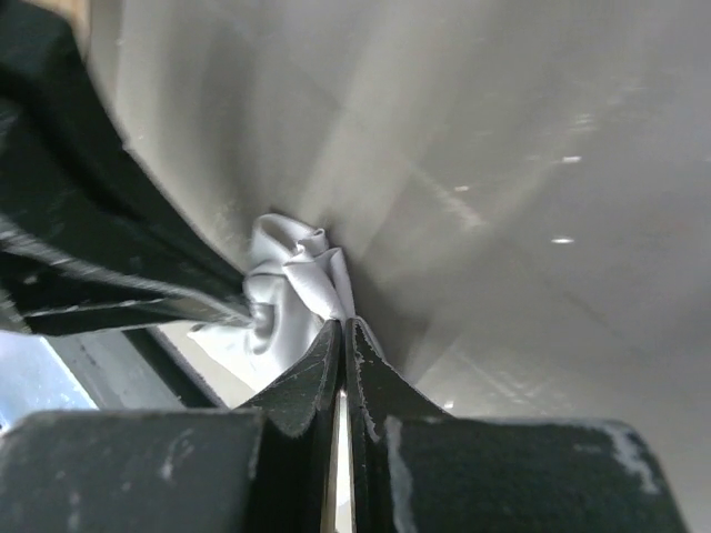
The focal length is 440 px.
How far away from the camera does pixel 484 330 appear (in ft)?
0.443

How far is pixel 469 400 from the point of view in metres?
0.148

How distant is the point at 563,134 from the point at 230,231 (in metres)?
0.137

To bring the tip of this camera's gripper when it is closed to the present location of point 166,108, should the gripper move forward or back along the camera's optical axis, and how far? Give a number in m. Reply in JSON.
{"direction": "forward", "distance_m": 0.037}

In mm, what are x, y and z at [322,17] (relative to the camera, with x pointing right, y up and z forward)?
(-10, 76, 129)

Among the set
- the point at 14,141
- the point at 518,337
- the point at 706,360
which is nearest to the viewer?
the point at 14,141

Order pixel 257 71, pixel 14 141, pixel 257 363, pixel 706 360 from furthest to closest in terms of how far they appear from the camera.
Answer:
pixel 257 363, pixel 257 71, pixel 706 360, pixel 14 141

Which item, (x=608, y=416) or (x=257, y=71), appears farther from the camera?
(x=257, y=71)

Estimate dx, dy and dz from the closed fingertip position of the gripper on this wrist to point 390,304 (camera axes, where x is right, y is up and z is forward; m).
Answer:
(0.016, 0.008, 0.004)

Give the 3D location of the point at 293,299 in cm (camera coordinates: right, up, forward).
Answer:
(-2.3, -1.1, 16.4)

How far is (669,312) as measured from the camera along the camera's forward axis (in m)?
0.104

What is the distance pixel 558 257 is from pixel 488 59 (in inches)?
2.11

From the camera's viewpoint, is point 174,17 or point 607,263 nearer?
point 607,263

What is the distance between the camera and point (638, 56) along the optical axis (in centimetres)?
9.0

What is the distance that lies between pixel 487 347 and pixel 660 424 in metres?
0.049

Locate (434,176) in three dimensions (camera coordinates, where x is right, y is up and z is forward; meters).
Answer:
(0.023, 0.027, 0.127)

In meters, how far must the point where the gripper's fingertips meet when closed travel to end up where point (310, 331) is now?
0.022

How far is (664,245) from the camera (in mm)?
100

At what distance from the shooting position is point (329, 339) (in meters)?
0.122

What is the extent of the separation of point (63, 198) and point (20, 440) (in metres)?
0.085

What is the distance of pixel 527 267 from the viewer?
0.394ft

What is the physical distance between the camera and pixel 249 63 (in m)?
0.152

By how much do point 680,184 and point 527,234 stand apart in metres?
0.035

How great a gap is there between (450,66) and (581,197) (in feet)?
0.155

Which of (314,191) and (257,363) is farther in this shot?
(257,363)

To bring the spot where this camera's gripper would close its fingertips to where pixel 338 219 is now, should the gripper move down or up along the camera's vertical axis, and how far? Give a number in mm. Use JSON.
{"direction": "up", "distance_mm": 38}

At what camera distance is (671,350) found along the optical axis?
0.349ft
